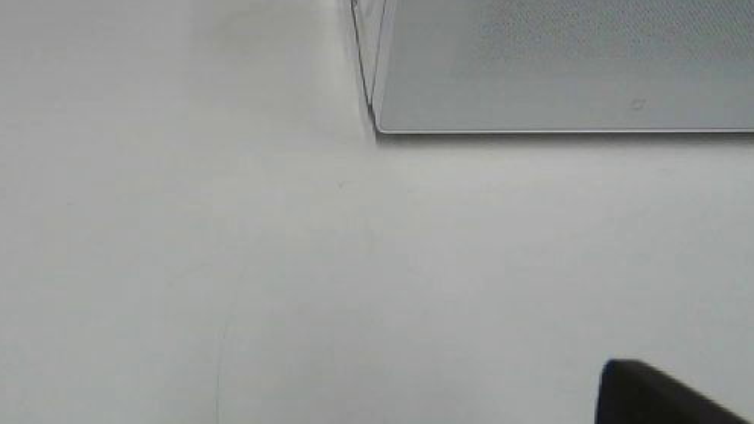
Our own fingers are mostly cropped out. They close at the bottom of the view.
tool tip to the microwave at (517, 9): 401 mm.
